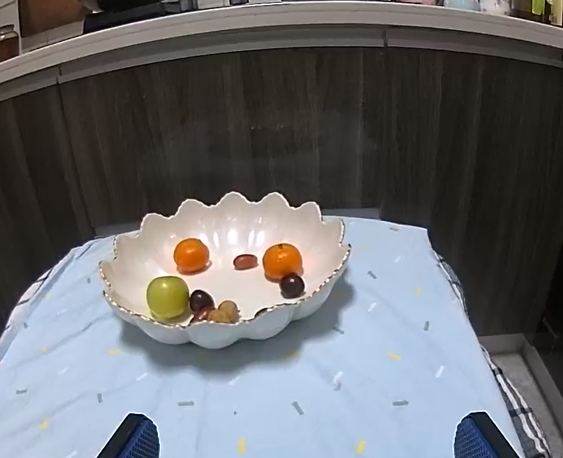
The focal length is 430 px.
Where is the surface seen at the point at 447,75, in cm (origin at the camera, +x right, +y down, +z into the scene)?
(28.0, -27.7, 67.9)

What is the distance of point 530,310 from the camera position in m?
0.87

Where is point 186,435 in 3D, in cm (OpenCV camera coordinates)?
(-8.2, 16.9, 32.5)

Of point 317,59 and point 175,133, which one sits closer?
point 317,59

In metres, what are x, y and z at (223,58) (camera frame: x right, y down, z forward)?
(-0.098, -0.291, 0.688)

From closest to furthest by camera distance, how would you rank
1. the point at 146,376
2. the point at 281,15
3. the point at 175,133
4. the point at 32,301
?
the point at 146,376, the point at 32,301, the point at 281,15, the point at 175,133

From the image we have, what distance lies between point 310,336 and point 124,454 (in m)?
0.35

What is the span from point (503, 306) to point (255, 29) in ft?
2.59

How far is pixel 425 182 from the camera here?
776 mm

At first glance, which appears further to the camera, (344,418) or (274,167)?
(274,167)

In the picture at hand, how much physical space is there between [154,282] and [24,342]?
7.35 inches

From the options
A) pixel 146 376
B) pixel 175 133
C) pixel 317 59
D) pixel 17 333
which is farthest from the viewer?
pixel 175 133

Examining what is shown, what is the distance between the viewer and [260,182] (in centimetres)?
79.0

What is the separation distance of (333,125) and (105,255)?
1.420 ft

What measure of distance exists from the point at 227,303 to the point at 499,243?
0.64m

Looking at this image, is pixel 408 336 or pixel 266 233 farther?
pixel 266 233

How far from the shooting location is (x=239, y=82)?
706mm

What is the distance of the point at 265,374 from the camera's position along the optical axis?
38.6 centimetres

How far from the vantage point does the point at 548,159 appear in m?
0.73

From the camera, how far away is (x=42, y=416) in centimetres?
33.9

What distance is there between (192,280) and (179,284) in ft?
0.25

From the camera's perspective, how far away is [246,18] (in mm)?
634

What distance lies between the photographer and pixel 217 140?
2.480ft
